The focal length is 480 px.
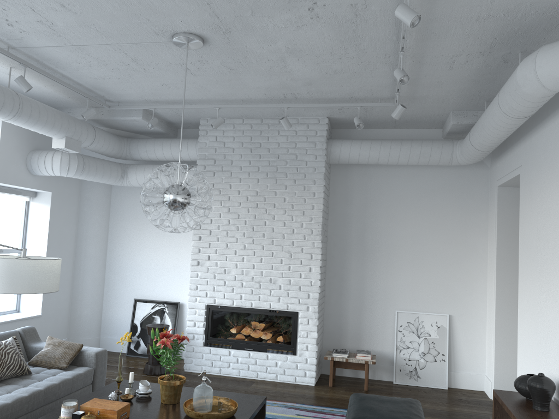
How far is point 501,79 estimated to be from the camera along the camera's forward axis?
4.38 m

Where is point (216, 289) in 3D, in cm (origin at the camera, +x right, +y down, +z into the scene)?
(-78, 100, 602)

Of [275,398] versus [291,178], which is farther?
[291,178]

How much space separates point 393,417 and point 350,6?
9.23 ft

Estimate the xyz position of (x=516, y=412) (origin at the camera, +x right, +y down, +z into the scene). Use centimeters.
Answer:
(154, 132, 316)

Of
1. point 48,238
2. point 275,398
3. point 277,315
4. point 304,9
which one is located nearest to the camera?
point 304,9

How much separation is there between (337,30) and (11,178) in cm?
418

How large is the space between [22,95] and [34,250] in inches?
91.3

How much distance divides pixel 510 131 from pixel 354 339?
3.28 m

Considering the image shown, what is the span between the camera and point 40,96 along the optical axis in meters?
5.71

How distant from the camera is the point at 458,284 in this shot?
601 cm

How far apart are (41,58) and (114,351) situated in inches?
164

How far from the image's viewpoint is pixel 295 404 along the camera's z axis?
16.2 feet

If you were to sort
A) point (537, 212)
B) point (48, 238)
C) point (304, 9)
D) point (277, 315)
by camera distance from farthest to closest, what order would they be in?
point (48, 238)
point (277, 315)
point (537, 212)
point (304, 9)

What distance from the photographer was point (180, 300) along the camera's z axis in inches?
265

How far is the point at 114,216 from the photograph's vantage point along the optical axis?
278 inches

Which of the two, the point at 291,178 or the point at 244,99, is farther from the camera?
the point at 291,178

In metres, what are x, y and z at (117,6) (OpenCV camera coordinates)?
(-1.13, -1.42, 3.37)

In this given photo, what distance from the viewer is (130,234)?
6.98 metres

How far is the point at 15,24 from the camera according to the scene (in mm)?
3761

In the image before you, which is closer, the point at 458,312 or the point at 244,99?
the point at 244,99

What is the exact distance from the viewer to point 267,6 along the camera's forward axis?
10.7 feet

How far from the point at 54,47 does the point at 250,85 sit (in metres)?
1.81
